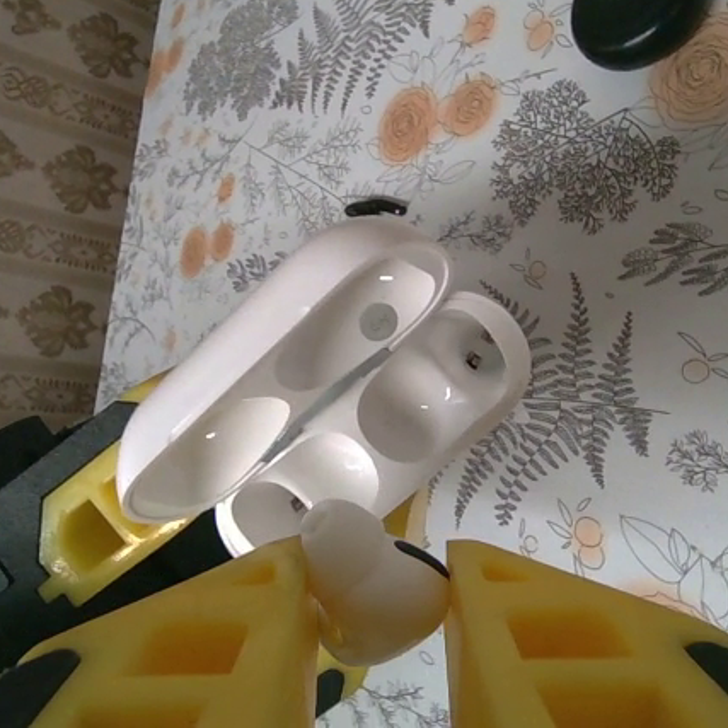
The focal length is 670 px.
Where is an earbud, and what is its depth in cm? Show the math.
Location: (379, 590)
Edges: (364, 508), (394, 655)
Size in pixels = √((394 - 364)² + (655 - 508)²) = 150 px
Actual size ≈ 1.9 cm
Depth = focal length × actual size / size in pixels = 670 × 1.9 / 150 = 8.5 cm
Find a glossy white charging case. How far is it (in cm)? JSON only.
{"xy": [357, 374], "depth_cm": 10.0}
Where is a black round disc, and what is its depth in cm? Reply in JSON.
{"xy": [641, 4], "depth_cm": 22.6}
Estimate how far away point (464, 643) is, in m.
0.066
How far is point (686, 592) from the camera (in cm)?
20.5
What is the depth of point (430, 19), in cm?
33.6
